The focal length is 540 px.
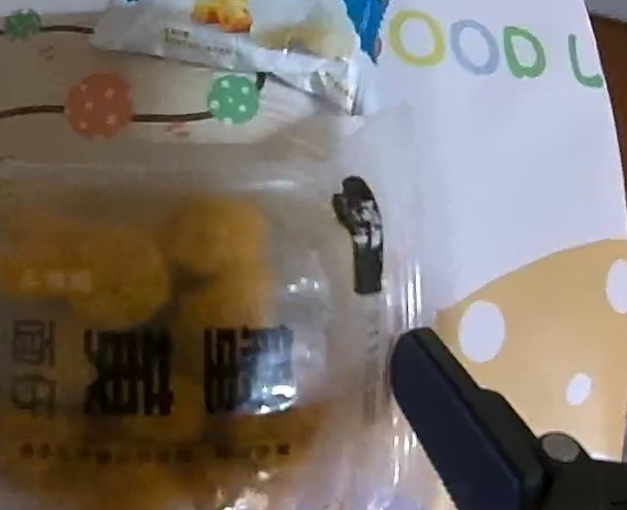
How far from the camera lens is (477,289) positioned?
0.152m

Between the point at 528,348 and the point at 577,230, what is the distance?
0.135 ft

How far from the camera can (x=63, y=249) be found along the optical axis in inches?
3.56

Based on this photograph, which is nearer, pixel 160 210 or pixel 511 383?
pixel 160 210

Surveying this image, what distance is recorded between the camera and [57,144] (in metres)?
0.133

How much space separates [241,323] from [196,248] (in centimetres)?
1.6

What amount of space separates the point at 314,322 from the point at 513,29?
133mm

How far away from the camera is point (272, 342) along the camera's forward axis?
0.095 m

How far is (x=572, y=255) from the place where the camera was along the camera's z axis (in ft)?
0.524

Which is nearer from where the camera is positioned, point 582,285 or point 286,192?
point 286,192

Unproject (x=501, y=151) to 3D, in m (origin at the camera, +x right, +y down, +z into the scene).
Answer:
(0.060, -0.030, 0.159)

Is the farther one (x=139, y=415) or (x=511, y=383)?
(x=511, y=383)

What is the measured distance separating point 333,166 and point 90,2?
3.52 inches

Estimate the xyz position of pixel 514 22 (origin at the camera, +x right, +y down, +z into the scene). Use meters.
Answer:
(0.076, -0.077, 0.168)

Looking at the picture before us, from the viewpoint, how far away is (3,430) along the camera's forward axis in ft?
0.278

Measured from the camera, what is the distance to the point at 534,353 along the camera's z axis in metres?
0.153

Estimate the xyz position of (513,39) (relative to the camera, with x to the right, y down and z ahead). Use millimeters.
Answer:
(73, -69, 166)

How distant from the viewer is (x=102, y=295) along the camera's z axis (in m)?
0.090

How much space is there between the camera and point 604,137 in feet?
0.554

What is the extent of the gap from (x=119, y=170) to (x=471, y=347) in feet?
0.364

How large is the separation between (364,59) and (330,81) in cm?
1.6
